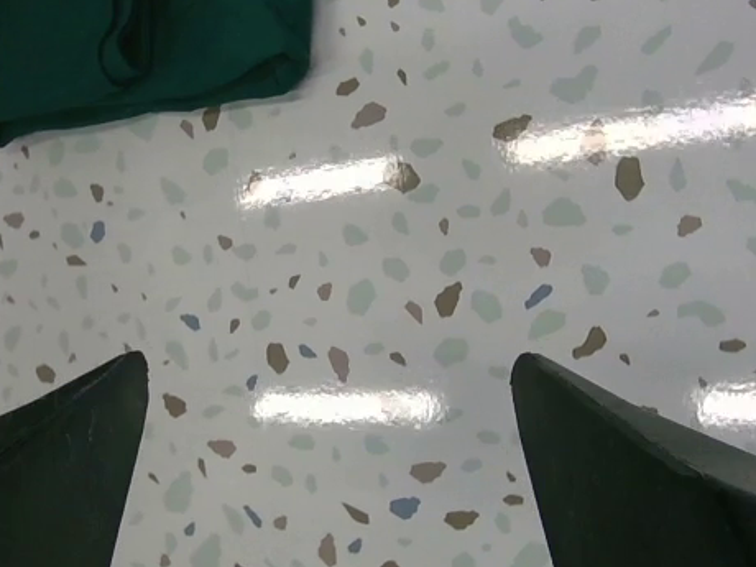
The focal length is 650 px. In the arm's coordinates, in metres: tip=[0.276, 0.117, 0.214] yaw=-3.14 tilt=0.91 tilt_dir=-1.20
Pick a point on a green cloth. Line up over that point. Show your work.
Green cloth: pixel (119, 2)
Spot straight below the gripper: (501, 309)
Gap right in the image ≈ -0.214 m
Gap up in the image ≈ 0.176 m
Image right, in the arm's axes = (cos(yaw), sin(yaw)) = (cos(-3.14), sin(-3.14)) = (-1.000, -0.002)
Image up, in the arm's axes = (-sin(yaw), cos(yaw)) = (0.002, -1.000)
Move = gap right * image right + gap up * image up = -0.214 * (-1.000, -0.002) + 0.176 * (0.002, -1.000) = (0.214, -0.176) m
Target = tip + move = (0.276, 0.117) + (0.214, -0.176) = (0.490, -0.059) m
Length of the move = sqrt(0.214^2 + (-0.176)^2) = 0.277 m
Lined up to begin with (within 0.02 m)? 0.277 >= 0.02, so no
